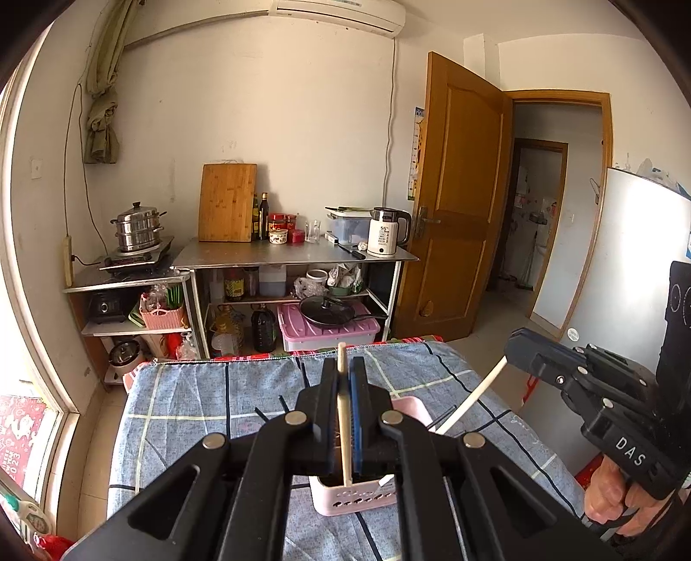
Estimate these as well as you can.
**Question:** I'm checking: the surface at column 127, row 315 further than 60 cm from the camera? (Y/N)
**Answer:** Y

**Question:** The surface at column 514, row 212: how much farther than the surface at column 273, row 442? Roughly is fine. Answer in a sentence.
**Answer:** From the viewpoint, the surface at column 514, row 212 is farther than the surface at column 273, row 442 by approximately 279 cm.

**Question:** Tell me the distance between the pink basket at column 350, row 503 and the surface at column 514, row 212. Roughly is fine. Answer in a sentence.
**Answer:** The pink basket at column 350, row 503 and the surface at column 514, row 212 sit about 371 cm from each other.

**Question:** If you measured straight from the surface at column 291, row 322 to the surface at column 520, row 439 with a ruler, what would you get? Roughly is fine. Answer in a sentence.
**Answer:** The Euclidean distance from the surface at column 291, row 322 to the surface at column 520, row 439 measures 123 cm.

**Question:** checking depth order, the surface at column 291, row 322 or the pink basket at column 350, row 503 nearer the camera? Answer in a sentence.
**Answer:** Of the surface at column 291, row 322 and the pink basket at column 350, row 503, the shallower in depth is the pink basket at column 350, row 503.

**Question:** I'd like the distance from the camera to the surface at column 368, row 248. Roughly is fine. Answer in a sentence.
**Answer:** The surface at column 368, row 248 is at a depth of 133 cm.

